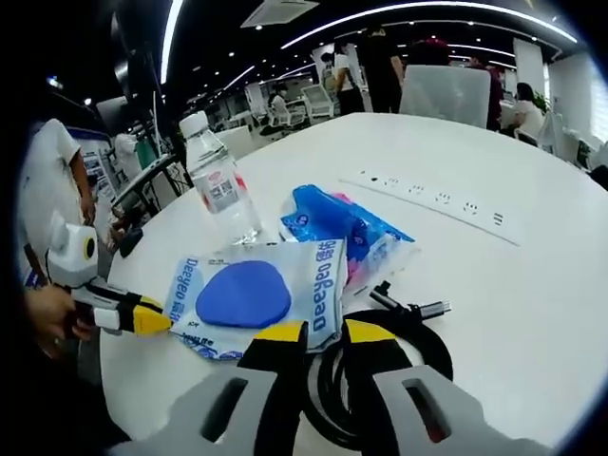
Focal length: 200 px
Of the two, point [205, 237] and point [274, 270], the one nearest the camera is point [274, 270].
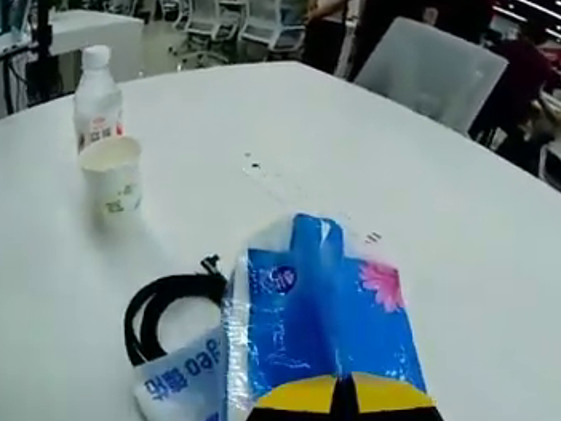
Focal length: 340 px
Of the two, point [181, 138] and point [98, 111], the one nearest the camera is point [98, 111].
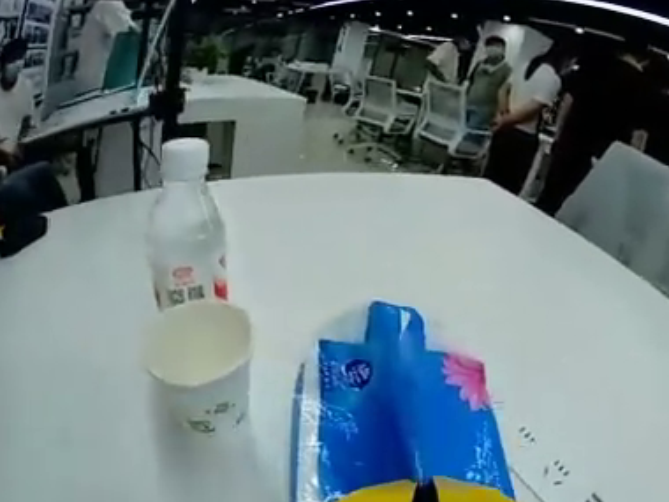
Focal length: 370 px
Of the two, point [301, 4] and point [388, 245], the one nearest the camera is point [388, 245].
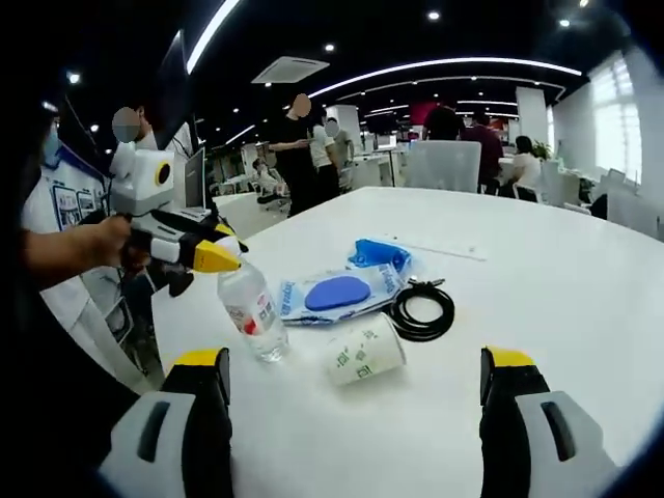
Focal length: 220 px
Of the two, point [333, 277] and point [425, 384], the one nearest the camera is point [425, 384].
